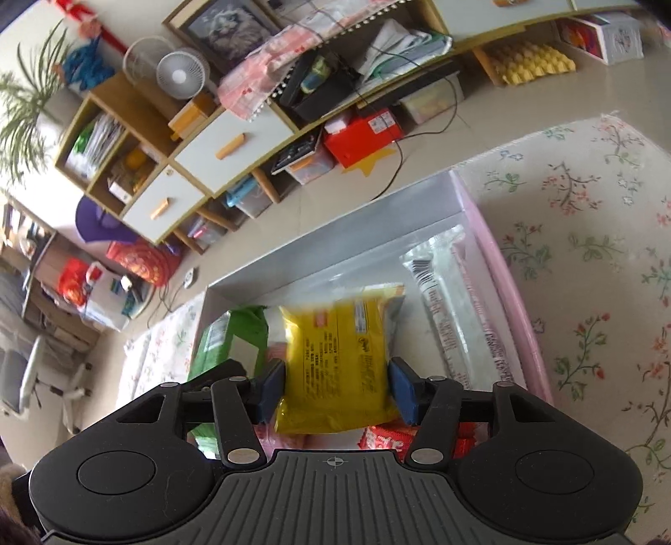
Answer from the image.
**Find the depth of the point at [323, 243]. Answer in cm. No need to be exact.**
about 26 cm

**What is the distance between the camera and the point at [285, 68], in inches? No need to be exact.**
about 27 in

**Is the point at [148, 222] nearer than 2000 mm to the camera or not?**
yes

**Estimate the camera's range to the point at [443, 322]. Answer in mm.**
about 167 mm

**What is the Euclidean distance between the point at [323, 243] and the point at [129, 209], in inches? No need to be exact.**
about 44 in

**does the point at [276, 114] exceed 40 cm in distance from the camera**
yes

